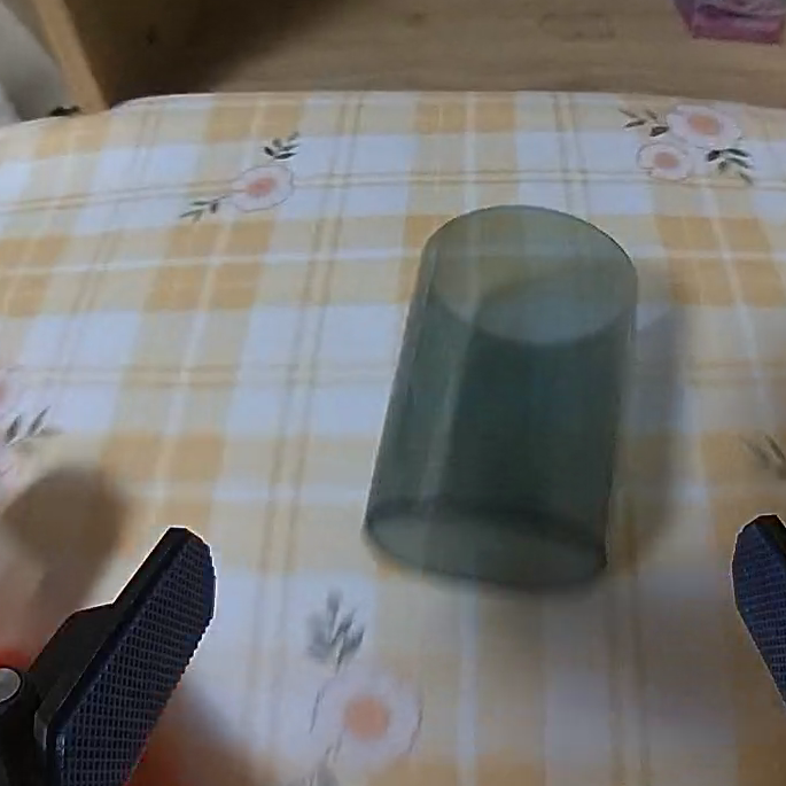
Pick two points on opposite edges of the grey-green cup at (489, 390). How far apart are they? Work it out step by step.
Actual size: about 6.1 cm
Endpoints: (396, 375), (620, 413)
Size in pixels = sqrt((620 - 396)^2 + (413 - 375)^2) = 227 px
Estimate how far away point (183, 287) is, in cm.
27.4
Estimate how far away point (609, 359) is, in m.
0.18
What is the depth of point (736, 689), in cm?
18.1
